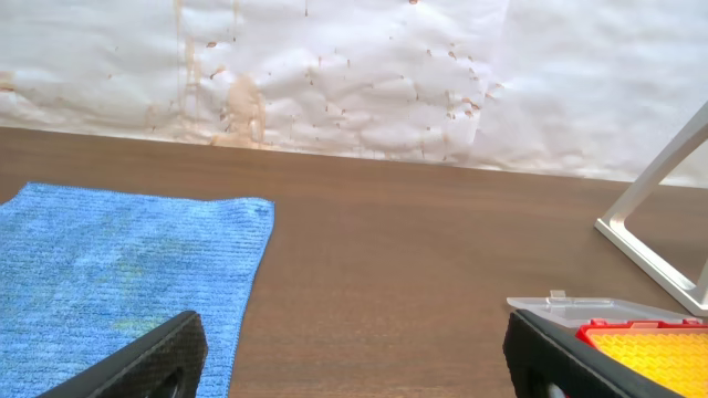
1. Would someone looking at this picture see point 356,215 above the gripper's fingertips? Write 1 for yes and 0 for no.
1
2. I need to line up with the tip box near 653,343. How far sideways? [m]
right by 0.222
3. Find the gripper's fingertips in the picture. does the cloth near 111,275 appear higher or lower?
higher
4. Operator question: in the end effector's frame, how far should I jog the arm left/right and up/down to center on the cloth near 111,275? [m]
left by 0.223, then down by 0.129
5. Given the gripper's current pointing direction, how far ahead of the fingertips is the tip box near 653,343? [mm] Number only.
135
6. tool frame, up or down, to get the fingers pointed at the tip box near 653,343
down
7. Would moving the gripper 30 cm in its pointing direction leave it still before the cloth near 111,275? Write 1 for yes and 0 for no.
0
